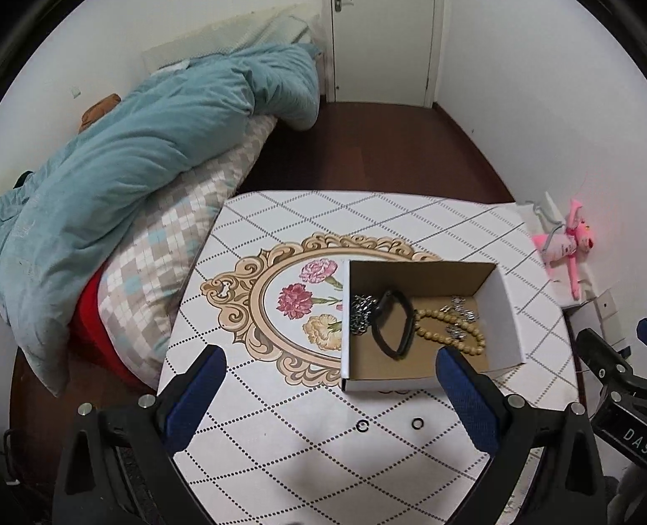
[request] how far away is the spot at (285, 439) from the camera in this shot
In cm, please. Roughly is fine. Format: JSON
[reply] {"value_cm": 21}
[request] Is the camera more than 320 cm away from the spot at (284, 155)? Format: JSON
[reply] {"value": false}
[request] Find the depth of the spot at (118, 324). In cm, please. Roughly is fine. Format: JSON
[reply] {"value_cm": 27}
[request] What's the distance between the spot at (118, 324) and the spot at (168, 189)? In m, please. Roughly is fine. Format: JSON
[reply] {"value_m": 0.28}
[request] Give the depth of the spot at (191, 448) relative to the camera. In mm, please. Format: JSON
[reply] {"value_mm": 200}
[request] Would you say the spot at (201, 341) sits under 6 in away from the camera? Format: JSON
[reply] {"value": false}
